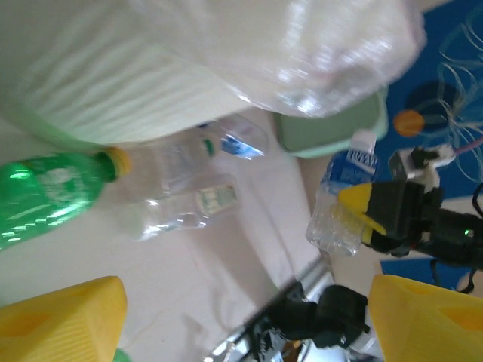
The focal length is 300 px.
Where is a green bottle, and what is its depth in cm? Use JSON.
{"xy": [46, 190], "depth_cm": 21.4}
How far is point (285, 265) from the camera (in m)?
0.601
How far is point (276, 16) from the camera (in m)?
0.116
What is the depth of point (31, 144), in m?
0.266
